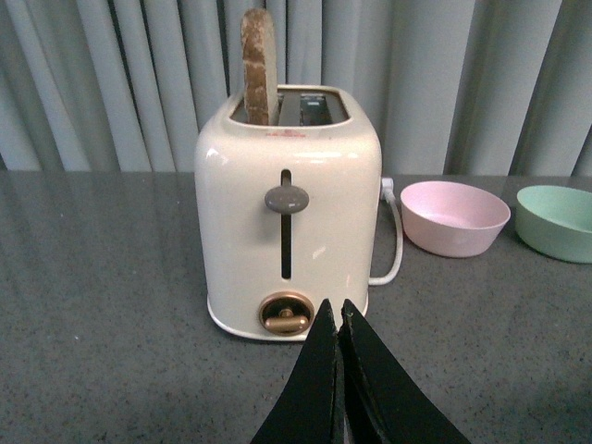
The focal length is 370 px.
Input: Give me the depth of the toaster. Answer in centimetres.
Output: 22.8 cm
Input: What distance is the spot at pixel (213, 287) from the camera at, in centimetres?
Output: 26.8 cm
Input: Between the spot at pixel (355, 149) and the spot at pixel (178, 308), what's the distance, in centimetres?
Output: 21.0 cm
